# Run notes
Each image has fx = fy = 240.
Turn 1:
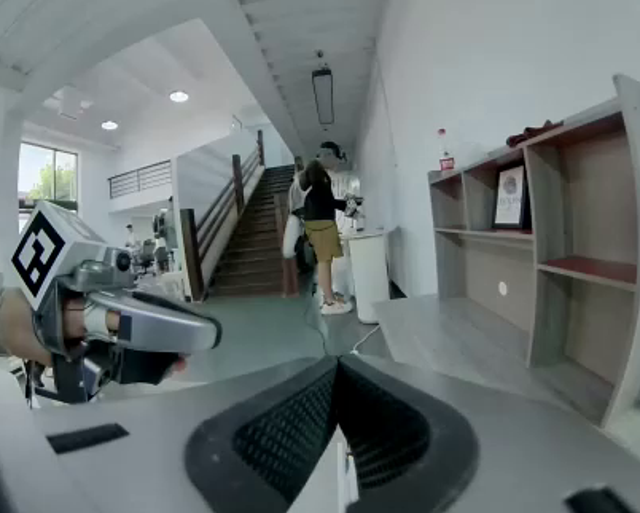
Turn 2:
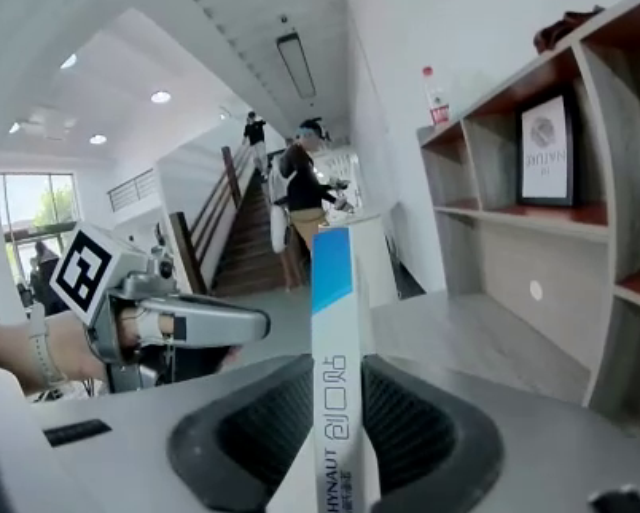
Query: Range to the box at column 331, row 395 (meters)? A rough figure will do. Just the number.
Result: 0.1
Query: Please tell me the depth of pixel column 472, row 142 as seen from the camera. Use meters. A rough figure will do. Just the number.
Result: 0.4
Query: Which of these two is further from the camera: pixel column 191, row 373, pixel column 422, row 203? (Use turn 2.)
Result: pixel column 422, row 203
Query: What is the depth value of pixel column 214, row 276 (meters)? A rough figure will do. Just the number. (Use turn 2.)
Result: 3.8
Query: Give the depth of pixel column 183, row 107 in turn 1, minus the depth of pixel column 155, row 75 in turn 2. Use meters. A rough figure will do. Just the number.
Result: 1.2
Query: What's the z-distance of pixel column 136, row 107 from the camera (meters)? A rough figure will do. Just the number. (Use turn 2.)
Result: 4.2
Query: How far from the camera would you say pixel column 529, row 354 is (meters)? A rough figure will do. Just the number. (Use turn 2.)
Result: 0.4
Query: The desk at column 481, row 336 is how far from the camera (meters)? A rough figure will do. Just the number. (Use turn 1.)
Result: 0.7
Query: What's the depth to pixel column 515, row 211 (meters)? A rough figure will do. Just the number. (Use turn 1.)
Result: 0.6
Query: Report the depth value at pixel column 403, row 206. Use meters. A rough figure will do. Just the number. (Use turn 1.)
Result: 2.0
